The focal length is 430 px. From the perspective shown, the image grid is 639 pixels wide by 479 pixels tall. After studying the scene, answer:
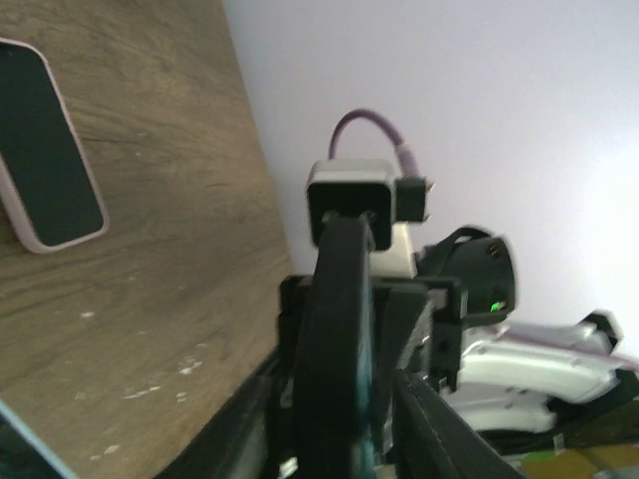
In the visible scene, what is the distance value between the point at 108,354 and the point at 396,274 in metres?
0.251

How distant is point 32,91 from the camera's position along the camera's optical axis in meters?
0.320

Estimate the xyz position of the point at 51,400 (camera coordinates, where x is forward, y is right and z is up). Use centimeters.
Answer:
(29.1, -18.4, -11.0)

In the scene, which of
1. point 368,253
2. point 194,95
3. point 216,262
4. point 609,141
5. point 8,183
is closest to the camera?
point 368,253

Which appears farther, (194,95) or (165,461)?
(194,95)

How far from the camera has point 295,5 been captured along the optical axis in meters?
0.778

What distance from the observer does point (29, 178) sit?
302 mm

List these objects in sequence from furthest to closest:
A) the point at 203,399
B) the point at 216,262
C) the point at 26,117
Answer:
the point at 216,262
the point at 203,399
the point at 26,117

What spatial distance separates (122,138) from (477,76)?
583mm

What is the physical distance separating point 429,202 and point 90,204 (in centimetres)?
57.3

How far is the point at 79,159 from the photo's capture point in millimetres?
348

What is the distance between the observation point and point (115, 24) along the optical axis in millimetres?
451

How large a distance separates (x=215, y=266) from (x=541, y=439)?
2.114 feet

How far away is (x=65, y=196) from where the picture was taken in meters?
0.328

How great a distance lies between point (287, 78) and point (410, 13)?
0.808 feet

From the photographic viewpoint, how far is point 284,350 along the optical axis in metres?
0.247

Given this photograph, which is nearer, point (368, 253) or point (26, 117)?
point (368, 253)

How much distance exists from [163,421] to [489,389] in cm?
33.1

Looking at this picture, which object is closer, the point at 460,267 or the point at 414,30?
the point at 460,267

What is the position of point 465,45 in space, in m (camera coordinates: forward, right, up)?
(0.719, 0.251, 0.333)

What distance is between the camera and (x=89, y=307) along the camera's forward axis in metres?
0.339

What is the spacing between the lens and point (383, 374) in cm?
16.4

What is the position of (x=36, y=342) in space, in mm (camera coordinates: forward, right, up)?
(291, -193, -70)
